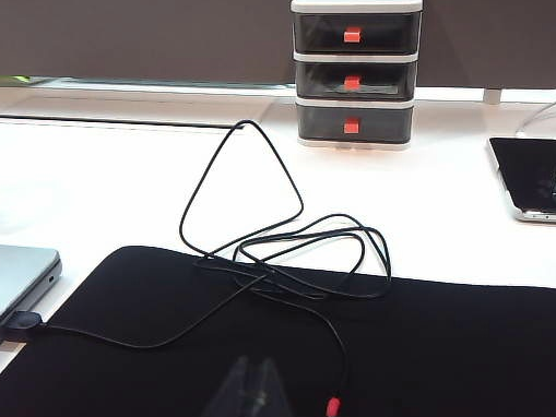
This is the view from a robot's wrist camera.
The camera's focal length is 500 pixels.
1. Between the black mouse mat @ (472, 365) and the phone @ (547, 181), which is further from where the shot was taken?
the phone
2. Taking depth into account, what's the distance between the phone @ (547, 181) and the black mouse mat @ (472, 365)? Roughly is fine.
24 cm
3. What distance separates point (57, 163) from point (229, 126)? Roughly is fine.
20 cm
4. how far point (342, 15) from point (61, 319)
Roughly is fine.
37 cm
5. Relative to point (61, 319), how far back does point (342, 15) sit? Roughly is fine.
15 cm
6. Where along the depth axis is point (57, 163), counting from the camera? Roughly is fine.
56 cm
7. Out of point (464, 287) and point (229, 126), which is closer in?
point (464, 287)
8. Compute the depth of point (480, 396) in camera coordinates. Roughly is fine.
26 cm
